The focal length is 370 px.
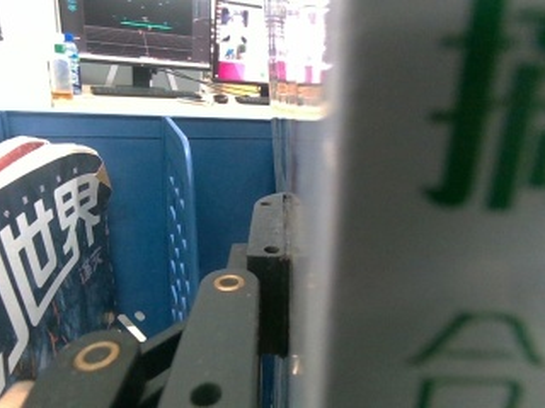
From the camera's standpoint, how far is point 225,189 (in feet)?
0.825

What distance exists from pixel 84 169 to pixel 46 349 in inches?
3.37

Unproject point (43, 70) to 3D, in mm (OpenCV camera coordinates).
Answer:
(-715, -418, 1160)

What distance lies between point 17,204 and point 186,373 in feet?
0.377

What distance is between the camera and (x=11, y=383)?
11.7 centimetres

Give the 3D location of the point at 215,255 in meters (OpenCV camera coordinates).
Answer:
(-0.041, 0.037, 0.267)

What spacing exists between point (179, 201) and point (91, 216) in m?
0.057

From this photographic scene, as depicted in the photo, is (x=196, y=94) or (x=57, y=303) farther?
(x=196, y=94)

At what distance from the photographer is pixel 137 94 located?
1.536m

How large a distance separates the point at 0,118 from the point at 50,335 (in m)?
0.111

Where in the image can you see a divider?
(177, 204)

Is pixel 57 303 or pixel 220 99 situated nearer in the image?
pixel 57 303

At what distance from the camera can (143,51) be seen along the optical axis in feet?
5.330

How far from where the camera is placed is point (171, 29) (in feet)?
5.343

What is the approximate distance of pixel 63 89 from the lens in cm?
124.5

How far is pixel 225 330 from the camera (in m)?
0.067

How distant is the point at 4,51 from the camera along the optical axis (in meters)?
1.104

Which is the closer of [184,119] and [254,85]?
[184,119]
